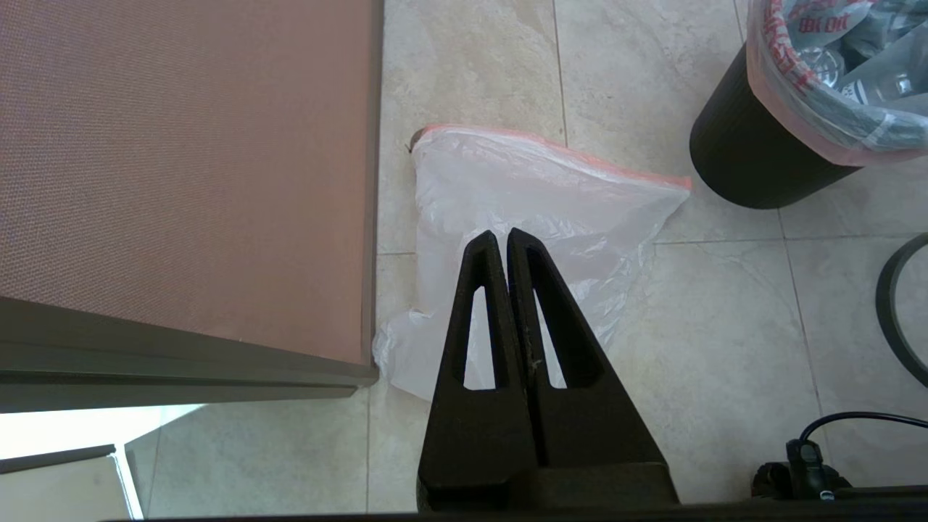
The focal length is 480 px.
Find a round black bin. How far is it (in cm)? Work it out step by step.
Pixel: (755, 164)
Opposite edges: (710, 99), (803, 196)
Apparent span = sqrt((803 - 710)^2 + (196 - 99)^2) = 134 px
Real span: about 18.4 cm
Distance from the camera = focal length * real span / apparent span = 480 * 18.4 / 134 = 65.9 cm
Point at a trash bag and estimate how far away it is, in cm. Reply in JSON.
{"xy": [501, 180], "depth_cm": 63.1}
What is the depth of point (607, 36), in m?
0.819
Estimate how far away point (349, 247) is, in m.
0.572
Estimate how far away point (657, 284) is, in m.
0.684
